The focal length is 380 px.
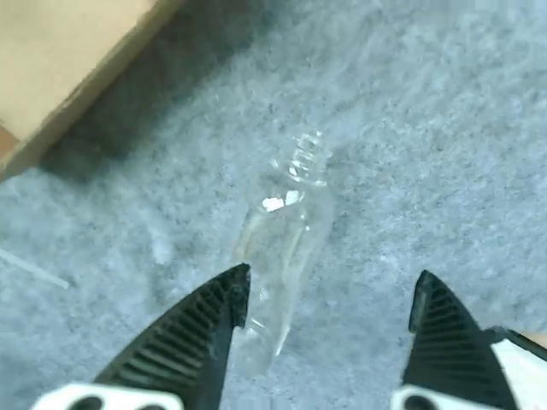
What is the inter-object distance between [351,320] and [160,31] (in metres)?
0.17

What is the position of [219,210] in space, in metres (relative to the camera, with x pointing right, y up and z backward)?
(-0.031, -0.002, -0.184)

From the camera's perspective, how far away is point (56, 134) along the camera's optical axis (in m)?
0.16

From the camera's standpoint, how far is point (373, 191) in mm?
178

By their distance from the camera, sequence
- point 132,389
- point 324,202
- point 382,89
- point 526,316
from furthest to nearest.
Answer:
point 526,316 > point 324,202 > point 382,89 > point 132,389

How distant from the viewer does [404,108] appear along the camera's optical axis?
163 millimetres

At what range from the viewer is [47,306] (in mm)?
210

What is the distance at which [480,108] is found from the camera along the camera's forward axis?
0.532ft

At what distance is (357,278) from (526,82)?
0.11 metres

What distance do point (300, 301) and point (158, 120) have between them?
0.11 metres

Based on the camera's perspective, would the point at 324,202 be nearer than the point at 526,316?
Yes

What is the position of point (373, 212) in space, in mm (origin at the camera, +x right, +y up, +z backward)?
(43, -3, -183)

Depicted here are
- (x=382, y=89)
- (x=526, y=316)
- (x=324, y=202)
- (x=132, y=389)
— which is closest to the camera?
(x=132, y=389)

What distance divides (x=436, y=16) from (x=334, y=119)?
0.176 ft

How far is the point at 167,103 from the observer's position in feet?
0.54

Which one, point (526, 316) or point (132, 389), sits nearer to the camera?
point (132, 389)

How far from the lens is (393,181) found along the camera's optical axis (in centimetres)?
17.6

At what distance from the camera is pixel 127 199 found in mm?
183

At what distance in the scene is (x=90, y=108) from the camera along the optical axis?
0.548 ft

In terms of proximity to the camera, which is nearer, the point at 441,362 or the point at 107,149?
the point at 441,362

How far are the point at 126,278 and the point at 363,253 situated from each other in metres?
0.12

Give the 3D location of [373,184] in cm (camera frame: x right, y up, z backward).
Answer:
(4.1, 0.9, -17.7)

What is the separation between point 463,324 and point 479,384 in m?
0.02
